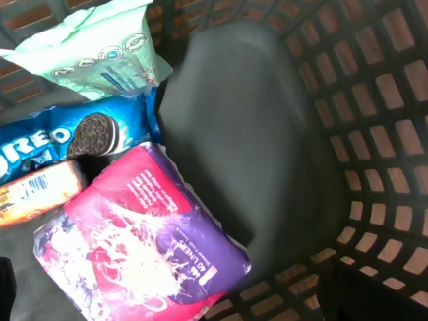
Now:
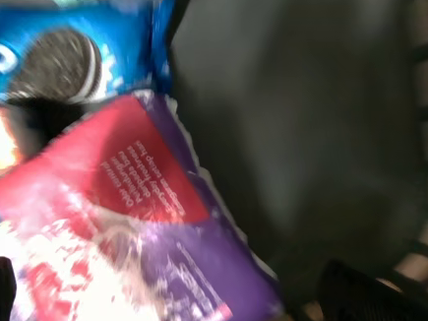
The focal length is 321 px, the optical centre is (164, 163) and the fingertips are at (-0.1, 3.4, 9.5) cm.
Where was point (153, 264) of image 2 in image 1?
[163, 241]
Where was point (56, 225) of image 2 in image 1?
[104, 223]
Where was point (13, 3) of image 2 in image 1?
[65, 104]
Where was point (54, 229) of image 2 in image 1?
[103, 226]
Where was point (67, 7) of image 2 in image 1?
[96, 101]
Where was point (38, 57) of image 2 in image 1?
[84, 131]
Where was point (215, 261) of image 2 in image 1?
[201, 236]
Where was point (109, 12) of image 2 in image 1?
[120, 101]
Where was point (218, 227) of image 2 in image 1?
[199, 215]
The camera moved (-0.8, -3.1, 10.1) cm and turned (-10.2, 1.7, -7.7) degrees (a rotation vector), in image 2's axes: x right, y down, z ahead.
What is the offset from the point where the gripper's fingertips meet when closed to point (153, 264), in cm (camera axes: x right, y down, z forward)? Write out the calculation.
In image 1: (163, 241)
Lens distortion: small
With the camera's turn undone = (163, 241) rotated by (10.2, -1.7, 7.7) degrees = (147, 181)
Disparity in y = 181 − 264 = -83 px
Pixels from centre = 181 − 163 = 18 px
Depth = (focal length × move down − pixels from centre × move ahead) ÷ disparity = (321 × (-3.1) − 18 × 10.1) ÷ (-83) = (-995.1 − 181.8) ÷ (-83) = -1176.9 ÷ (-83) = 14.2 cm
Right of the camera = (x − centre x) × depth ÷ focal length = (153 − 164) × 14.2 ÷ 321 = -0.5 cm
Down from the camera = (y − centre y) × depth ÷ focal length = (264 − 163) × 14.2 ÷ 321 = 4.5 cm
From the fingertips = (right, down, depth) − fingertips = (-0.5, 4.5, 14.2) − (-0.1, 3.4, 9.5) = (-0.4, 1.1, 4.7) cm
Between the fingers? no
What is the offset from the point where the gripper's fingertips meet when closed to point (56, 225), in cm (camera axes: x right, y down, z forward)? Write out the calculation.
In image 1: (104, 223)
Lens distortion: small
With the camera's turn undone = (104, 223) rotated by (10.2, -1.7, 7.7) degrees = (91, 156)
Disparity in y = 156 − 225 = -69 px
Pixels from centre = 156 − 163 = -7 px
Depth = (focal length × move down − pixels from centre × move ahead) ÷ disparity = (321 × (-3.1) − (-7) × 10.1) ÷ (-69) = (-995.1 − (-70.7)) ÷ (-69) = -924.4 ÷ (-69) = 13.4 cm
Right of the camera = (x − centre x) × depth ÷ focal length = (56 − 164) × 13.4 ÷ 321 = -4.5 cm
Down from the camera = (y − centre y) × depth ÷ focal length = (225 − 163) × 13.4 ÷ 321 = 2.6 cm
From the fingertips = (right, down, depth) − fingertips = (-4.5, 2.6, 13.4) − (-0.1, 3.4, 9.5) = (-4.4, -0.8, 3.9) cm
Between the fingers? no
